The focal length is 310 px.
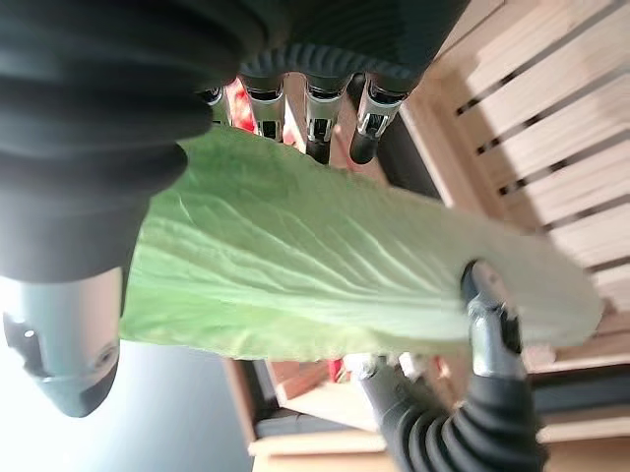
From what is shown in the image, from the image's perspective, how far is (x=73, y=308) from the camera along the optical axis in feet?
0.20

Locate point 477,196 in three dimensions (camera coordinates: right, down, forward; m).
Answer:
(0.292, -0.087, 0.510)

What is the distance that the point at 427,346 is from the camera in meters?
0.19

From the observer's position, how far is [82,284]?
0.06 meters

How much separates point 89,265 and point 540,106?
24.07 inches

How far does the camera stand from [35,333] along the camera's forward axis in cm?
6.1

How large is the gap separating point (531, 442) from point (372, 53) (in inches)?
6.95

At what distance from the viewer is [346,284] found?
126 millimetres

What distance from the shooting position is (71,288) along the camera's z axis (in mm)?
60

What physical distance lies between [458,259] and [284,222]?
105 mm

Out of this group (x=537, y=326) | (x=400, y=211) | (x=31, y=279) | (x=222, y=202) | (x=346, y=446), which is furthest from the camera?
(x=346, y=446)

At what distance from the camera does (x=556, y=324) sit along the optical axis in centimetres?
21.6

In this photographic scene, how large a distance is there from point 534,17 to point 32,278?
61.4 cm

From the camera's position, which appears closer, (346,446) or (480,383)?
(480,383)

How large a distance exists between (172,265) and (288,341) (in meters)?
0.06

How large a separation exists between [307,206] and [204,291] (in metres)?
0.05

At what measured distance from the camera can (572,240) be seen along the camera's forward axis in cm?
46.2

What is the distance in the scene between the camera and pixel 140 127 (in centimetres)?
5.0

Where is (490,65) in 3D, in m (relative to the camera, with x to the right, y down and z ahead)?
(0.307, -0.294, 0.502)

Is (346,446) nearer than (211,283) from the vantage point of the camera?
No

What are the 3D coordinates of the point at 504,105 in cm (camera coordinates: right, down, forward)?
(32.8, -22.9, 50.0)

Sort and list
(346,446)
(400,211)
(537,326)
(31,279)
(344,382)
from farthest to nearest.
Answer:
1. (344,382)
2. (346,446)
3. (537,326)
4. (400,211)
5. (31,279)

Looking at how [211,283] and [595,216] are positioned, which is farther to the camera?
[595,216]
